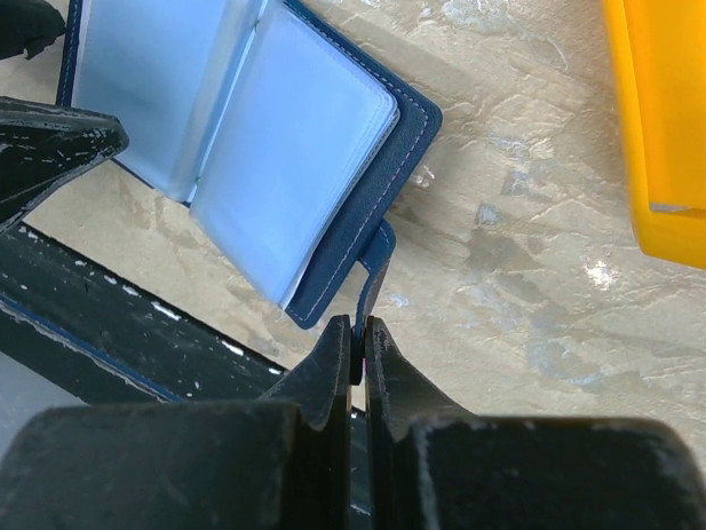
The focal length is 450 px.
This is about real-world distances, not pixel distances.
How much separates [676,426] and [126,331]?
0.28 metres

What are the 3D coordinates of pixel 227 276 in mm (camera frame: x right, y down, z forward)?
(-62, 6, 225)

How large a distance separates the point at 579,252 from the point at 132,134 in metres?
0.19

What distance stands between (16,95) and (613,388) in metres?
0.30

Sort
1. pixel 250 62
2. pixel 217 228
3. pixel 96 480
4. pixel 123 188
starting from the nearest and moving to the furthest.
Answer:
pixel 96 480, pixel 250 62, pixel 217 228, pixel 123 188

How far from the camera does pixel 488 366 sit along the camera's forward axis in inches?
7.77

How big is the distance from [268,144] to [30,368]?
0.26 metres

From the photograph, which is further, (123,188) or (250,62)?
(123,188)

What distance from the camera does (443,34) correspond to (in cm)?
14.9

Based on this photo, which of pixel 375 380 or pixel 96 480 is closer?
pixel 96 480

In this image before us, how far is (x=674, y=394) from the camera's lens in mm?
174

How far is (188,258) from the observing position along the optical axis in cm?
22.9

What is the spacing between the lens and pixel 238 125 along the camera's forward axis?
175mm

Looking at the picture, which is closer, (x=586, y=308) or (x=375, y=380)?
(x=375, y=380)

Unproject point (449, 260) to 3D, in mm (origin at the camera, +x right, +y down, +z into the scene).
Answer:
(39, -2, 182)

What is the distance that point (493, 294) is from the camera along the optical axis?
7.17 inches

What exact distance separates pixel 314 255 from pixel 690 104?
11.9cm

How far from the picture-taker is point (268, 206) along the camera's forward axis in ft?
0.57

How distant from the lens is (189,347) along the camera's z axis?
0.25 m

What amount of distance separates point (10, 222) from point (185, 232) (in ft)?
0.25

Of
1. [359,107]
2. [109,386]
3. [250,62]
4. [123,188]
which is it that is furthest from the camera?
[109,386]

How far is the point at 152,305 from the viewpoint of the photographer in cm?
24.9

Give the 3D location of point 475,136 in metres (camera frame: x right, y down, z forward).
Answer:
(0.043, -0.045, 0.159)
